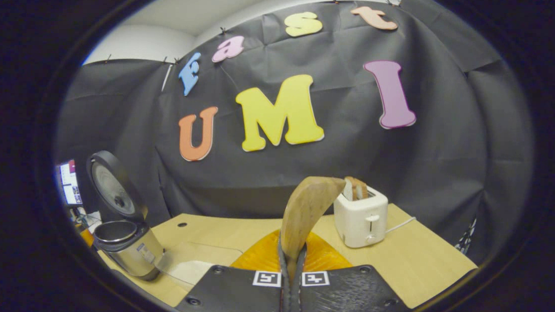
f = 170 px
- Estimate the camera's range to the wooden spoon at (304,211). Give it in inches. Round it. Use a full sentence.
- The camera sees the wooden spoon at (304,211) at a depth of 4 in.
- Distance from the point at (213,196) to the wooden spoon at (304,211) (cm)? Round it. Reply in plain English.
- Straight-line distance, the wooden spoon at (304,211) to the point at (213,196): 79 cm.
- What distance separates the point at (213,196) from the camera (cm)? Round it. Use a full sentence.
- Looking through the camera, the point at (213,196) is about 77 cm away.
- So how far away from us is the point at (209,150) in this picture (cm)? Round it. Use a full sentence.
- From the viewpoint of this photo, the point at (209,150) is 77 cm away.
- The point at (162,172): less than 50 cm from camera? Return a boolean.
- False
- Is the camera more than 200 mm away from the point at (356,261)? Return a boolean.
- True
